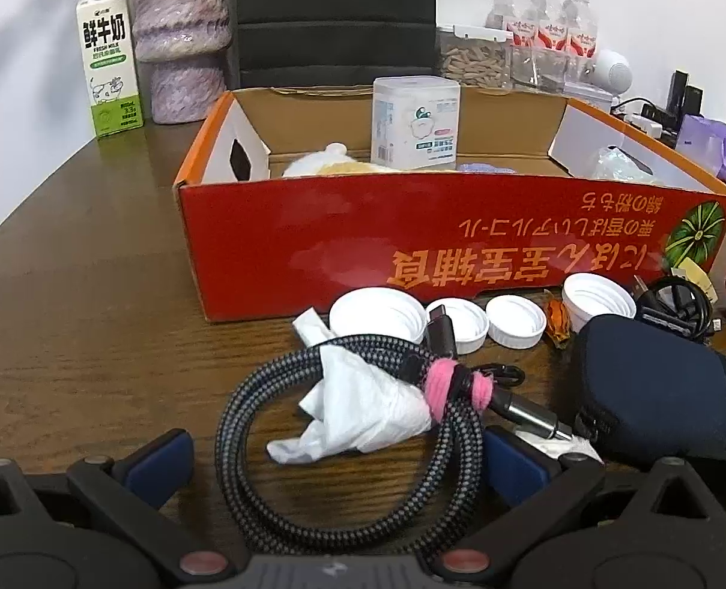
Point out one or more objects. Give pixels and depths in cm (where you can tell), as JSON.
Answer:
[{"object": "pink strap", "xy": [437, 389], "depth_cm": 14.8}, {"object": "red cardboard box", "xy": [400, 257], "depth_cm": 20.1}, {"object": "milk carton", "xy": [109, 59], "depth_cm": 48.4}, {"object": "braided black cable coil", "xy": [238, 460]}, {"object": "crumpled white tissue", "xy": [370, 406], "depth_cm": 14.1}]

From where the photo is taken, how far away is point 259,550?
0.115m

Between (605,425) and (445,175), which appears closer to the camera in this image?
(605,425)

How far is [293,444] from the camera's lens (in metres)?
0.138

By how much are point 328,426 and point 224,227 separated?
9.3cm

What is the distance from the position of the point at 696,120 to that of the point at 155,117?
2.614ft

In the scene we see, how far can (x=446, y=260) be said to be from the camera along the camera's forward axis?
20.6cm

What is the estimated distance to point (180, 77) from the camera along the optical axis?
1.684 feet

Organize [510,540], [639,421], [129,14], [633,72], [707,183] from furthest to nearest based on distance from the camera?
[633,72], [129,14], [707,183], [639,421], [510,540]

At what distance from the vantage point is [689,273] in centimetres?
22.6

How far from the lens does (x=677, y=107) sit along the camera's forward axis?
2.314 ft

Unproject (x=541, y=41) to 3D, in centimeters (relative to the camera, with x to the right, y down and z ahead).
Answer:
(29.0, -40.7, 59.5)

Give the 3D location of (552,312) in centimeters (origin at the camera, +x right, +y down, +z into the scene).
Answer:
(9.4, 0.8, 20.7)

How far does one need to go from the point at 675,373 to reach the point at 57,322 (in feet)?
1.008

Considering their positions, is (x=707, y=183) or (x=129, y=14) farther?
(x=129, y=14)

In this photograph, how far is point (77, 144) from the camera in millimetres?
629

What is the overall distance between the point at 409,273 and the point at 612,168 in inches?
7.19

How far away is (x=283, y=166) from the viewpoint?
14.92 inches
